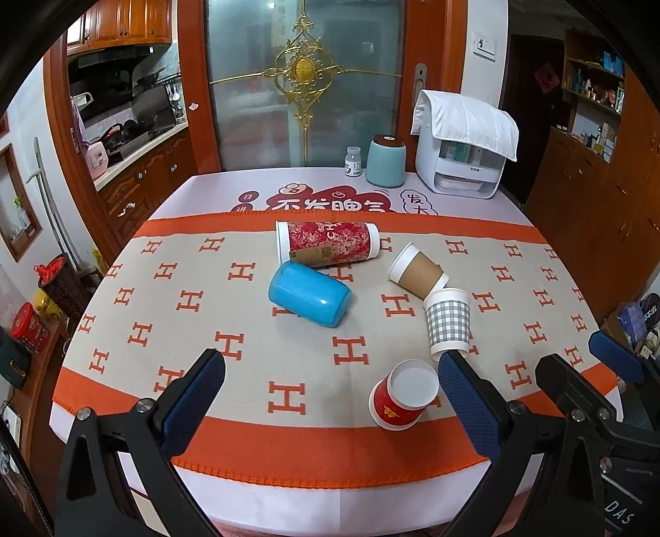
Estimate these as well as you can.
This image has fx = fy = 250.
<question>Would an on-camera flash light the small red paper cup at (397,401) less strongly than the tall red patterned cup at (308,243)?
(A) no
(B) yes</question>
<answer>(A)</answer>
<question>Would the small red paper cup at (397,401) take up more of the picture if it were relocated to the tall red patterned cup at (308,243)'s position?
(A) no
(B) yes</question>
<answer>(A)</answer>
<question>If y counts upward from the bottom of the image, does min(y of the teal canister, y of the tall red patterned cup at (308,243)) equal the y of the teal canister?
(A) no
(B) yes</question>
<answer>(A)</answer>
<question>Would the blue plastic cup at (299,288) have a bigger row number than the teal canister in an image array where row 0 is the top?
(A) yes
(B) no</question>
<answer>(A)</answer>
